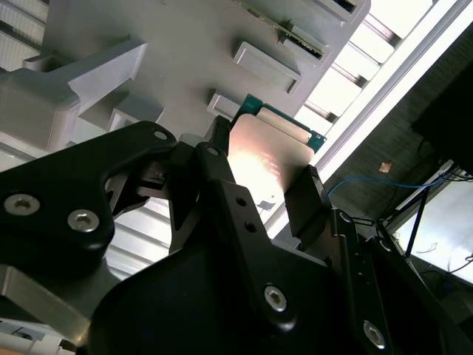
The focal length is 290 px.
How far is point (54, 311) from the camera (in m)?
0.060
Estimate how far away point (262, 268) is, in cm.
7.1
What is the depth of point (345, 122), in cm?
28.0
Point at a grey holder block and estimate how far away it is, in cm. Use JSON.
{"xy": [248, 55], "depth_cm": 23.3}
